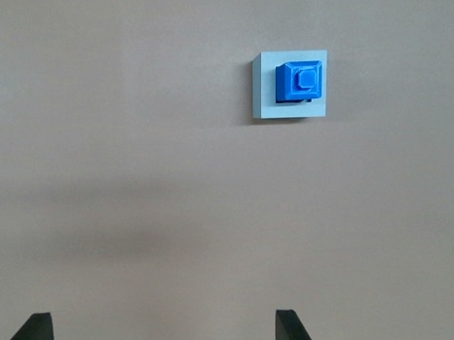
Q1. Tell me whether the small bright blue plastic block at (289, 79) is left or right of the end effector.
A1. Right.

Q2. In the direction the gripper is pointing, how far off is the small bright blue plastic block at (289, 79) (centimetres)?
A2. 36.0 cm.

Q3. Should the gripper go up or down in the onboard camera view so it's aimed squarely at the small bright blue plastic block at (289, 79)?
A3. Up.

